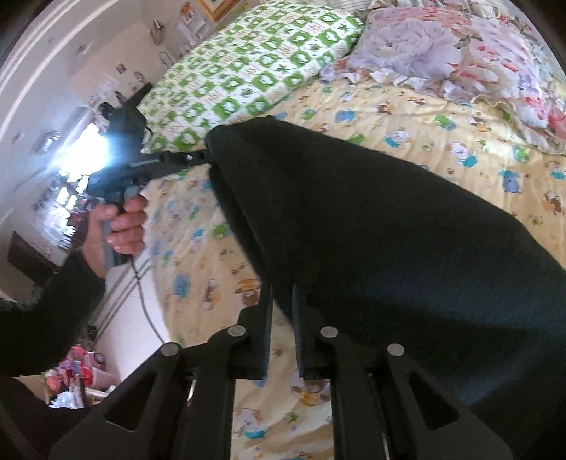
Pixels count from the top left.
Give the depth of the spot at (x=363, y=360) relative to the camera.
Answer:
0.069 m
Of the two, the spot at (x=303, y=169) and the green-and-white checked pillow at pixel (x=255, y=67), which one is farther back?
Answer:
the green-and-white checked pillow at pixel (x=255, y=67)
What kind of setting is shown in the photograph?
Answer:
The setting is a bedroom, with a bed covered by a patterned sheet.
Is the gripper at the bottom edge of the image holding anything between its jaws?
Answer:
No, there is nothing between its open jaws.
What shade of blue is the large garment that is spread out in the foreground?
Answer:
It is black, not blue.
